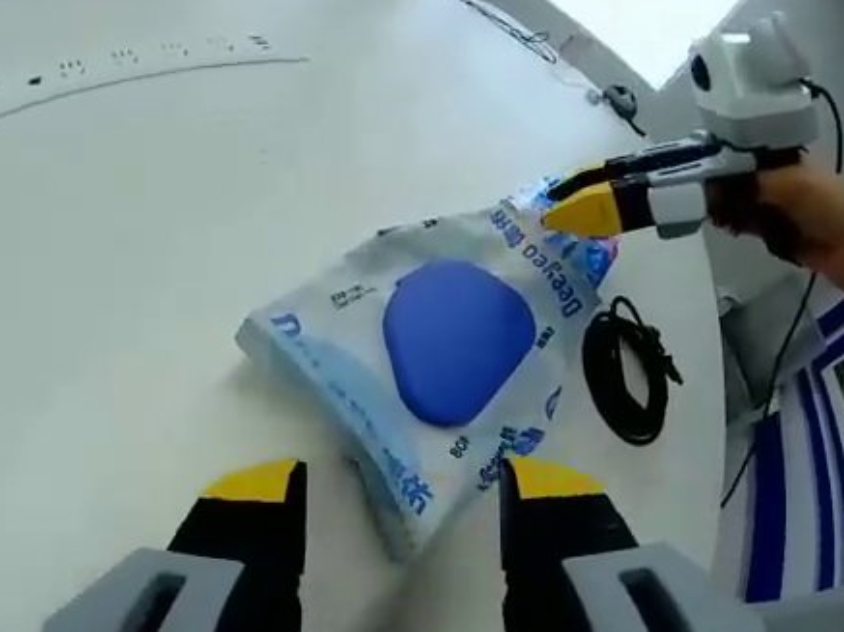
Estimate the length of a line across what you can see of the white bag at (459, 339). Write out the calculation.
Real size ≈ 13.4 cm
Edge pixels: (381, 232), (536, 443)
Apparent size = √((536 − 381)² + (443 − 232)²) = 262 px
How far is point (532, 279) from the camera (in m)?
0.254
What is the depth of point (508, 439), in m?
0.181
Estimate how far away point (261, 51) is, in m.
0.289
